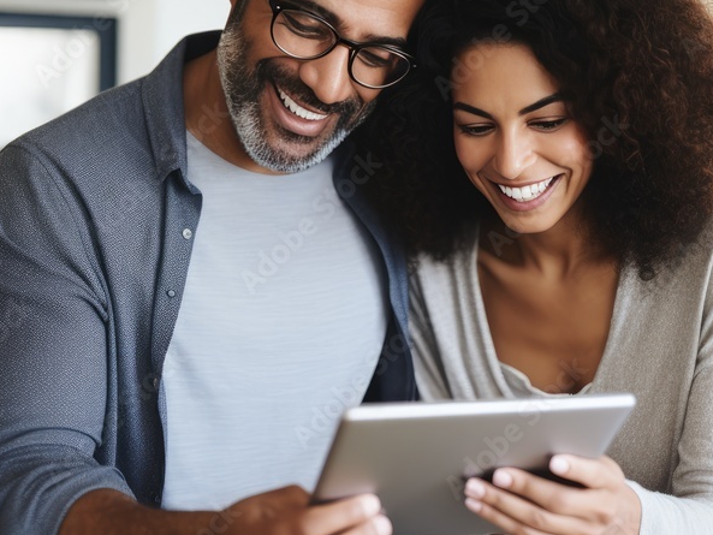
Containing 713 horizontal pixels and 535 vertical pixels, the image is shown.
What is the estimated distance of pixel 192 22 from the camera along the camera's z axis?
4.66 m

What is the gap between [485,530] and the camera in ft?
4.76

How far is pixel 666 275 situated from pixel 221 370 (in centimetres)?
69

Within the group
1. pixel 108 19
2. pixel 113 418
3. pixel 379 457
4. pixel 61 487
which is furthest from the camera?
pixel 108 19

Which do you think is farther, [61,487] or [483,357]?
[483,357]

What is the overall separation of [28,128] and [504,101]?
2.67 meters

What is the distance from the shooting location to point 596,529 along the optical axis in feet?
4.26

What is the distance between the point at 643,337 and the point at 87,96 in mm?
2748

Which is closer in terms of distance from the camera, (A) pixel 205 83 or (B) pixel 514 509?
(B) pixel 514 509

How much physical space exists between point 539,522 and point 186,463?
0.65 m

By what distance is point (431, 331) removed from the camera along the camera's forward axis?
190cm

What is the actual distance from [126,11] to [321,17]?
8.21ft

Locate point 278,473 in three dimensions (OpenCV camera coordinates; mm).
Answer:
(-121, 320, 1795)

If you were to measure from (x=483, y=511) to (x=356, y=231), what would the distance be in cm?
75

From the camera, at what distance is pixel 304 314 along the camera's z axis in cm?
182

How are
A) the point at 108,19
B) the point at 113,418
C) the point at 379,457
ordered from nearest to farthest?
the point at 379,457
the point at 113,418
the point at 108,19

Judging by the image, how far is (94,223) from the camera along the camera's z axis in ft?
5.32

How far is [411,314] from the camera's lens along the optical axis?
6.34ft

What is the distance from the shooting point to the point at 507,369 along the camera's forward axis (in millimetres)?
1800

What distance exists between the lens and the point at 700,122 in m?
1.75

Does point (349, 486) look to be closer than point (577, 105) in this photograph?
Yes

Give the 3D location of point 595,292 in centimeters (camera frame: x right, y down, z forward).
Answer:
(38, 4, 180)

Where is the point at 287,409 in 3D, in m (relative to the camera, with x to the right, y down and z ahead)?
(-0.11, 0.22, 1.80)
